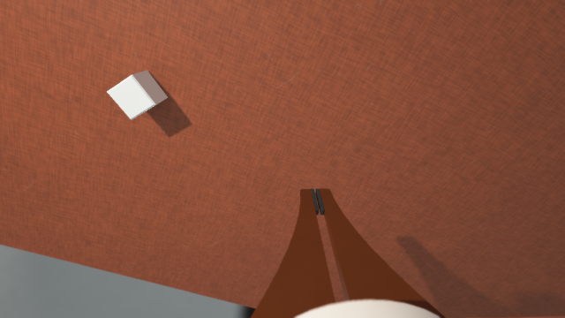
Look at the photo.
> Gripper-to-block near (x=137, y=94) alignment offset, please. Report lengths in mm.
left by 144 millimetres, up by 38 millimetres
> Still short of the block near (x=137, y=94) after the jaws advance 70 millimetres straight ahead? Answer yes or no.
yes
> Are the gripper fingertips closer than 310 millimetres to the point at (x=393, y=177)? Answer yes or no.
yes
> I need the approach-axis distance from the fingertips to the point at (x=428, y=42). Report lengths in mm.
124 millimetres
